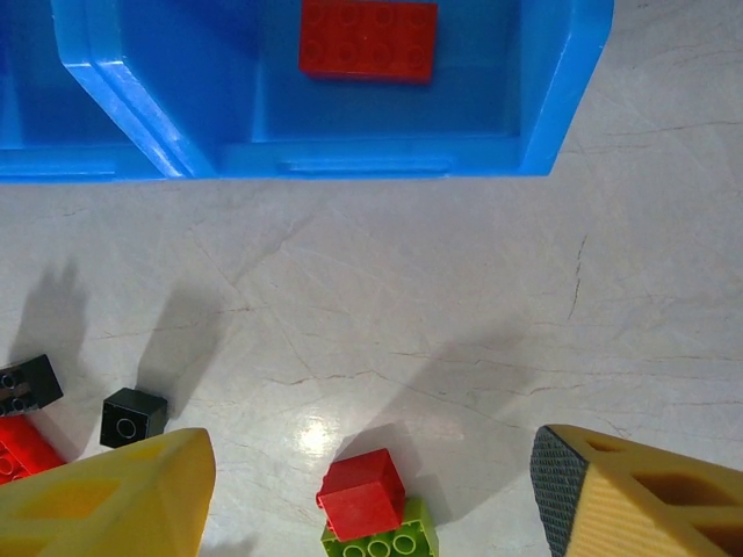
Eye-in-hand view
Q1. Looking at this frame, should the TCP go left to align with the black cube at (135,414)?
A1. yes

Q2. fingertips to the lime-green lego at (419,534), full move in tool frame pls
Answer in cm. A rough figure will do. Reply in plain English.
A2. In the gripper's own frame, the offset from the fingertips to the lime-green lego at (419,534) is 3 centimeters to the right, 18 centimeters down and 11 centimeters forward.

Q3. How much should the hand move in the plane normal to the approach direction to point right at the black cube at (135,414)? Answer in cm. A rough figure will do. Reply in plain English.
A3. The in-plane displacement from the gripper axis to the black cube at (135,414) amounts to 14 centimeters to the left and 12 centimeters down.

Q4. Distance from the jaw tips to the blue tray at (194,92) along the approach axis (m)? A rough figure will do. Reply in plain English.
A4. The approach-axis offset between the TCP and the blue tray at (194,92) is 0.13 meters.

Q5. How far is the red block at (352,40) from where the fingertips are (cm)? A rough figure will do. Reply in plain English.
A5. The straight-line distance between the gripper tips and the red block at (352,40) is 19 centimeters.

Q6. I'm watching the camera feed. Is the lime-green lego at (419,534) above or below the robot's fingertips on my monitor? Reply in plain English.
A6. In the photo, the lime-green lego at (419,534) is below the robot's fingertips.

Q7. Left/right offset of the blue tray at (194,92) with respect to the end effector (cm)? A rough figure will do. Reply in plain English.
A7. The side offset from the fingertips to the blue tray at (194,92) works out to 7 centimeters to the left.

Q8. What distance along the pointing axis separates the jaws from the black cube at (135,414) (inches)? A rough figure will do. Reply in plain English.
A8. Projected onto the approach axis, the distance from the fingertips to the black cube at (135,414) comes to 6 inches.

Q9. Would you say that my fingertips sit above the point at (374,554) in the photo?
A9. Yes.

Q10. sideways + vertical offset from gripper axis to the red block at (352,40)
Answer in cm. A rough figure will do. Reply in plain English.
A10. The sideways and vertical offset from the gripper's axis to the red block at (352,40) is 1 centimeter to the left and 8 centimeters up.

